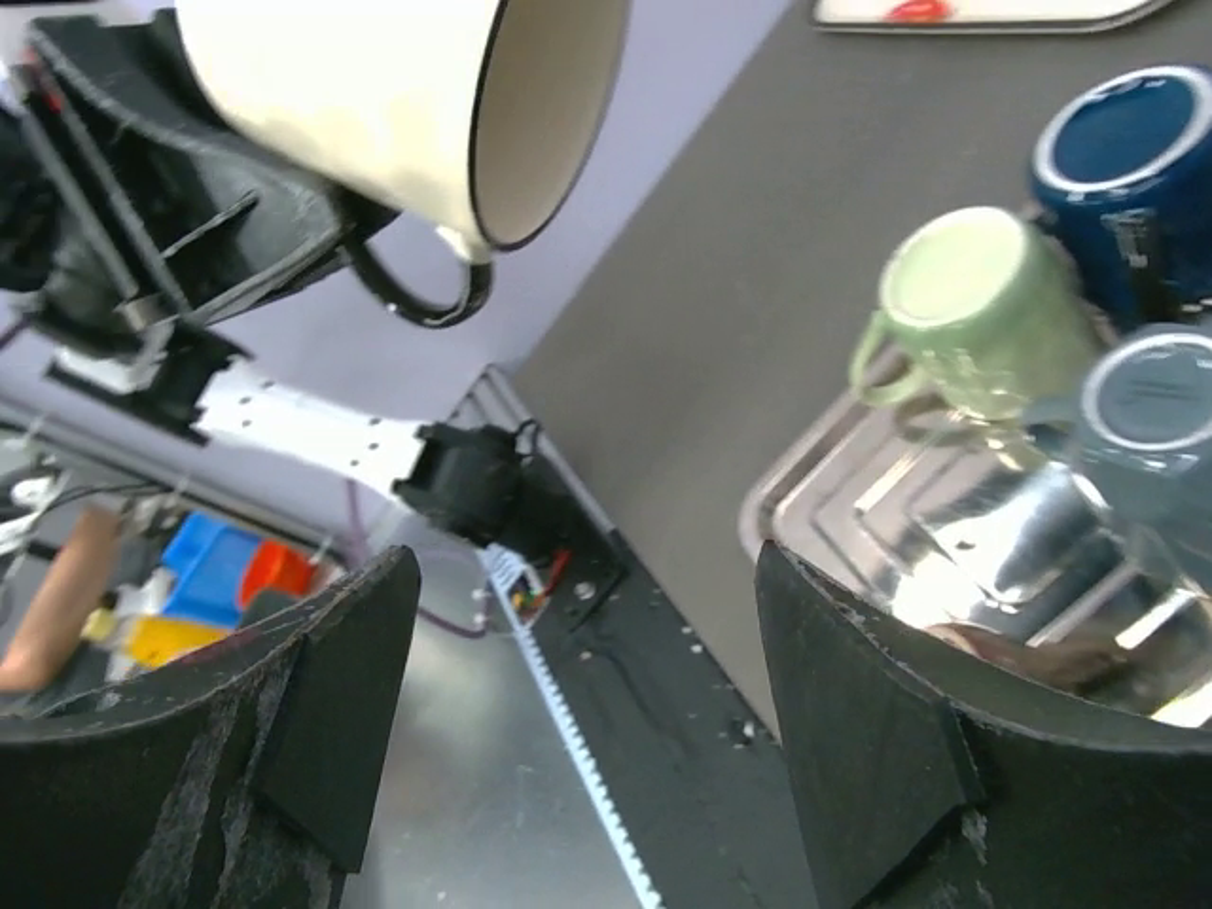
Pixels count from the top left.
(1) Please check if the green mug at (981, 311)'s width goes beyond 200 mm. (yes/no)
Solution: no
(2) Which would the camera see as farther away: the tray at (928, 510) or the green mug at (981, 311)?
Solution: Looks like the tray.
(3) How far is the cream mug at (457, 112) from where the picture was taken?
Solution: Somewhere near 15.7 cm.
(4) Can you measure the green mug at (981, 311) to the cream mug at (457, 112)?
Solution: My estimate is 28.6 cm.
